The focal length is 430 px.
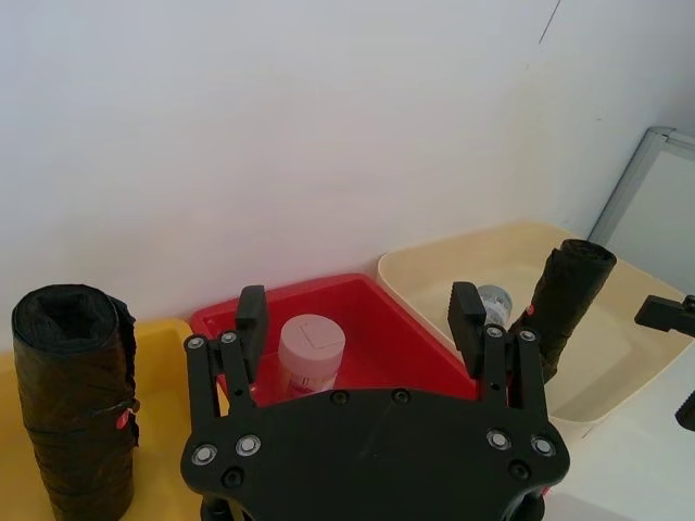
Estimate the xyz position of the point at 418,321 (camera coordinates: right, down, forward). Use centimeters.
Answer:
(6.8, 5.6, 40.3)

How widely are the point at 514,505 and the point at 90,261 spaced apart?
0.275 m

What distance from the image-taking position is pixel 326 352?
32.8 cm

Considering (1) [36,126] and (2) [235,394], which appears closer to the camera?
(2) [235,394]

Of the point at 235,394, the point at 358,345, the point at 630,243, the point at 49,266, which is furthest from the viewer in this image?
the point at 630,243

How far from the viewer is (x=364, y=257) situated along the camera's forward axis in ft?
1.532

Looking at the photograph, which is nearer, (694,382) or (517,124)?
(517,124)

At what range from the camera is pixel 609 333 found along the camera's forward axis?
1.921 feet

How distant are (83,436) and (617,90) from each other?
723mm

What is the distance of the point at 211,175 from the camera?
0.979 feet

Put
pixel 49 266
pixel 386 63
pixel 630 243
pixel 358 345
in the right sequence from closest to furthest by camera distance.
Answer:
pixel 49 266 → pixel 386 63 → pixel 358 345 → pixel 630 243

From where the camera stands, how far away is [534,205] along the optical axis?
660 millimetres

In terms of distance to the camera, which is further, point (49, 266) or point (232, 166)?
point (232, 166)

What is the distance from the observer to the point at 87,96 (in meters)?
0.227

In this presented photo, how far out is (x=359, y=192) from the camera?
1.335 feet

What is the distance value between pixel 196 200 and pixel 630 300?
1.885 ft

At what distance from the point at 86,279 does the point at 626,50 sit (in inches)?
26.00

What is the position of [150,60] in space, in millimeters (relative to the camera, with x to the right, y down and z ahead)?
(-110, -113, 238)

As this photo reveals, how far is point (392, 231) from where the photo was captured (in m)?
0.474

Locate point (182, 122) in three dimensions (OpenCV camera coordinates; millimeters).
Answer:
(-103, -88, 268)

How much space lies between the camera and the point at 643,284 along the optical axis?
22.03 inches

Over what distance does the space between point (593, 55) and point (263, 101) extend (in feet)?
1.435

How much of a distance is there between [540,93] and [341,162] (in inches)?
11.03
